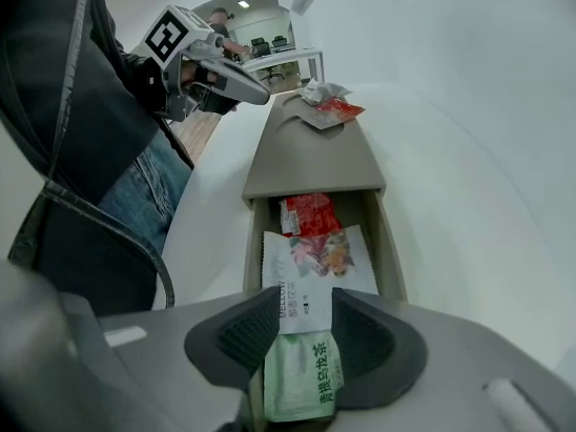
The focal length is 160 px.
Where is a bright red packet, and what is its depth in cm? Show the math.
Pixel: (311, 216)
Edge pixels: (281, 219), (333, 212)
Size in pixels = sqrt((333 - 281)^2 + (219 - 212)^2) = 52 px
Actual size: about 5.3 cm
Distance from the camera = focal length * actual size / size in pixels = 160 * 5.3 / 52 = 16.3 cm
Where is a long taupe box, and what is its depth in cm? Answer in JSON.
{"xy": [313, 155], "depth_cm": 14.1}
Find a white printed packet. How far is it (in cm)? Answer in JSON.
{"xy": [324, 260], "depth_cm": 13.1}
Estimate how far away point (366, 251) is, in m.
0.13
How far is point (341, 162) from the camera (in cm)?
13.1
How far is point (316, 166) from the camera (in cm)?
13.2
